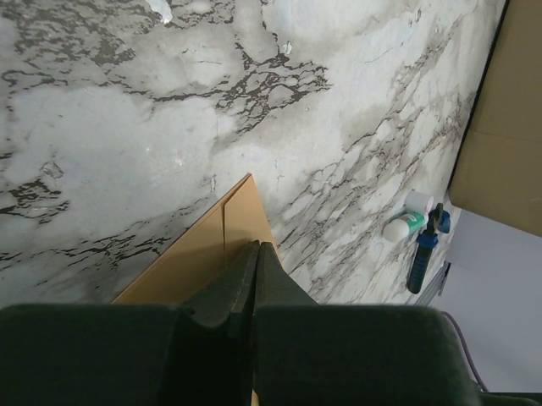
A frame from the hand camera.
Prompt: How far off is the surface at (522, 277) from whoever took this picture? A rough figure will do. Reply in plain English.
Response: The surface at (522, 277) is at a depth of 651 mm.

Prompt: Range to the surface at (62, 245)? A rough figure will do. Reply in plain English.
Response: The surface at (62, 245) sits 87 mm from the camera.

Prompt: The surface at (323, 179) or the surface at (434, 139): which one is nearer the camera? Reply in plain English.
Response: Of the surface at (323, 179) and the surface at (434, 139), the lower depth value goes to the surface at (323, 179).

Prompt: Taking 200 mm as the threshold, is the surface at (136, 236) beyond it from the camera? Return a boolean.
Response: false

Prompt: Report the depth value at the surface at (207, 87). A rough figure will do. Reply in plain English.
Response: Seen from the camera, the surface at (207, 87) lies at a depth of 106 mm.

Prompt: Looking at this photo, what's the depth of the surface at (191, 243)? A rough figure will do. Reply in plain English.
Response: In this image, the depth of the surface at (191, 243) is roughly 122 mm.

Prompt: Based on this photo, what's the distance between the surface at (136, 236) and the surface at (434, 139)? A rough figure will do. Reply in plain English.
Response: As the crow flies, the surface at (136, 236) to the surface at (434, 139) is 312 mm.

